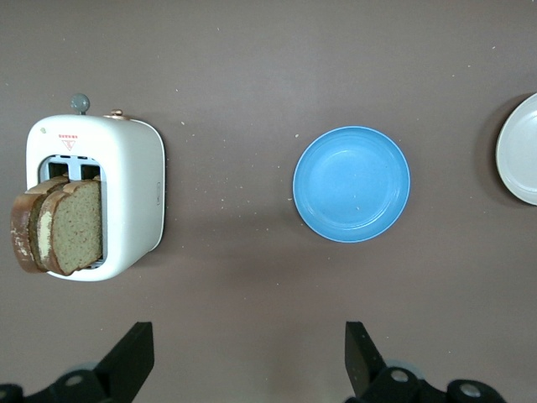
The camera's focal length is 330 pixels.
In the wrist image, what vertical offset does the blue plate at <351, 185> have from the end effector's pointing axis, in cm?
Up: 6.2 centimeters.
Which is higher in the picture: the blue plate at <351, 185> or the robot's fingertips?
The blue plate at <351, 185>.
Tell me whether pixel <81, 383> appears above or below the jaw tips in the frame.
Below.
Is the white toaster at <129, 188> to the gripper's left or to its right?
Left.
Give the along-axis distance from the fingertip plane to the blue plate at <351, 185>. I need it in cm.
41.0 centimeters.
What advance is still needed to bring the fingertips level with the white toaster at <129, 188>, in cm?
27.6 centimeters.
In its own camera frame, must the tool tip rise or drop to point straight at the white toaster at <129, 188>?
Up.
